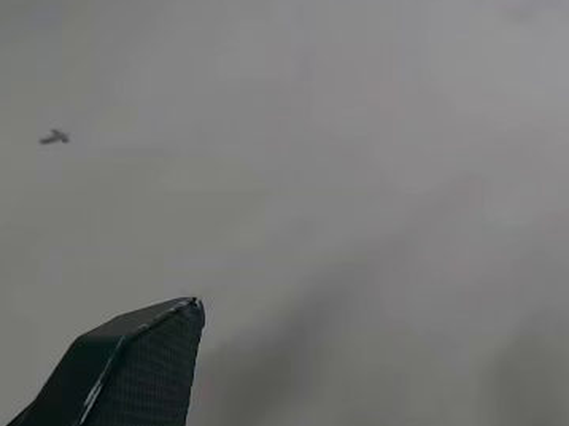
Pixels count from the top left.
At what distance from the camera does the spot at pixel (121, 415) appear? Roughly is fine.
Maybe 7 centimeters.
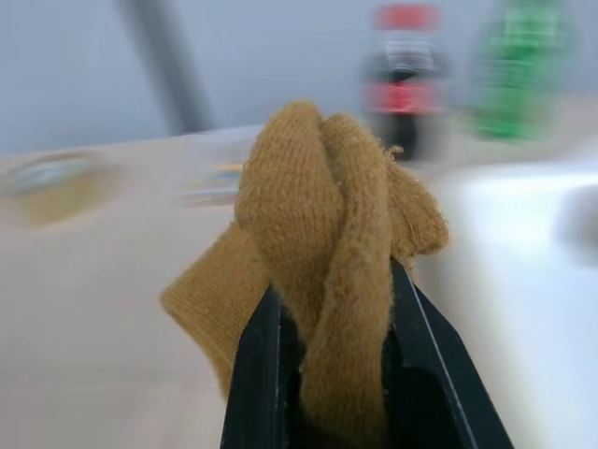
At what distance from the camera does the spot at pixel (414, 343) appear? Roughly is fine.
Maybe 6 centimeters.
